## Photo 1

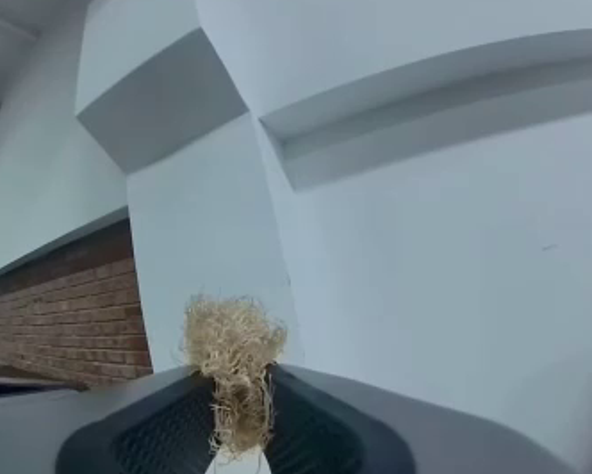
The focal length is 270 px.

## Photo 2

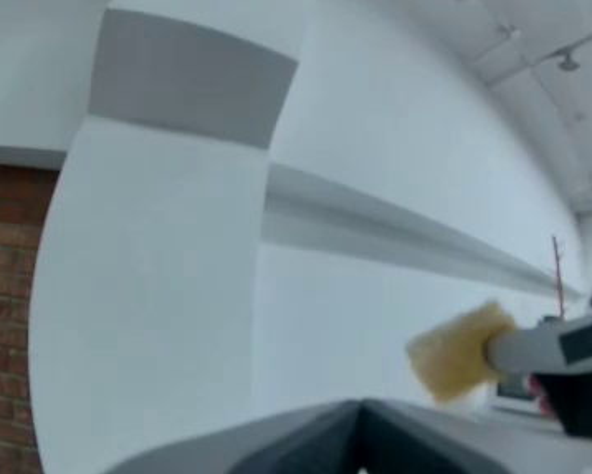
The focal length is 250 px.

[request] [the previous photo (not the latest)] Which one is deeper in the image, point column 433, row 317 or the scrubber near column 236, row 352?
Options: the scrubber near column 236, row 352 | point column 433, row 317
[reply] point column 433, row 317
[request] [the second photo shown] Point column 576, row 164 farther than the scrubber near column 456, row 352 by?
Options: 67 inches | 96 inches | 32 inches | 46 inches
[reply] 67 inches
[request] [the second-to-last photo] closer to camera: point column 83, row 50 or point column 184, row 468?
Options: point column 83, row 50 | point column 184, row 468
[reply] point column 184, row 468
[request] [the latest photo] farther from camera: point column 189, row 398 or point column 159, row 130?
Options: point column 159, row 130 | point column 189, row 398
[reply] point column 159, row 130
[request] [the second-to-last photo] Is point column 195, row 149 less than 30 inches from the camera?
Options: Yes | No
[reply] Yes
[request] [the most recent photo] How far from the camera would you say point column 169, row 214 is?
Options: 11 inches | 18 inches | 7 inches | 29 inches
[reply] 18 inches
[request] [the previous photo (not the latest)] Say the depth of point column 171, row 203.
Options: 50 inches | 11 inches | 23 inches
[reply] 23 inches
